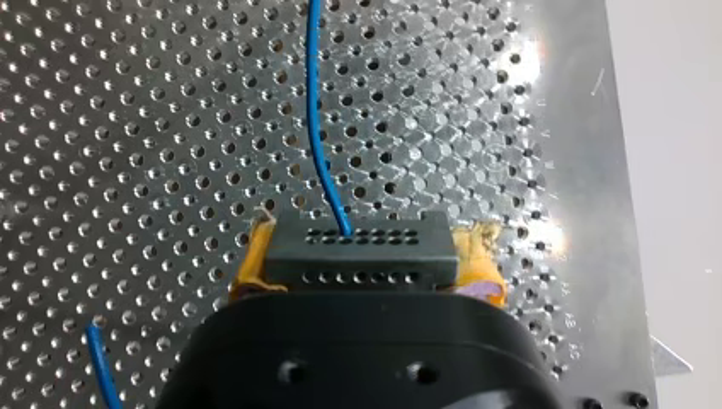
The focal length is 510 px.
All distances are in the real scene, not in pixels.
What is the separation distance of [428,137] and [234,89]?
13.0 cm

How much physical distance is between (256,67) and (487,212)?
0.177m

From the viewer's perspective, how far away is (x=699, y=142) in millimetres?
335

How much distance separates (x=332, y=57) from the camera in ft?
1.083

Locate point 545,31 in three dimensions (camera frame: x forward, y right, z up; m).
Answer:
(0.328, 0.120, 0.115)

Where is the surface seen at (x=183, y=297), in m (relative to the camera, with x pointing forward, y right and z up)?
(0.334, -0.115, -0.057)

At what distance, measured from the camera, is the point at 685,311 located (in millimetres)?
340

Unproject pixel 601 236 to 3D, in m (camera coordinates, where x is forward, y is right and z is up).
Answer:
(0.329, 0.156, -0.016)

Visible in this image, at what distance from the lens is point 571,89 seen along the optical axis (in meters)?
0.328

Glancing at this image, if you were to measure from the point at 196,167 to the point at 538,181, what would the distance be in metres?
0.222

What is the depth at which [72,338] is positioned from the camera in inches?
13.21

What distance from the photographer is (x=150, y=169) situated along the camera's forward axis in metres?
0.334

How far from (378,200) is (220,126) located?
113mm

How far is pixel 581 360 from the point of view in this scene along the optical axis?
330 mm

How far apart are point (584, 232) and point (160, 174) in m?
0.277

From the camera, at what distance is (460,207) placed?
0.331m

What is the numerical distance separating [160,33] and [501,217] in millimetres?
251

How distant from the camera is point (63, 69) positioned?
1.095ft
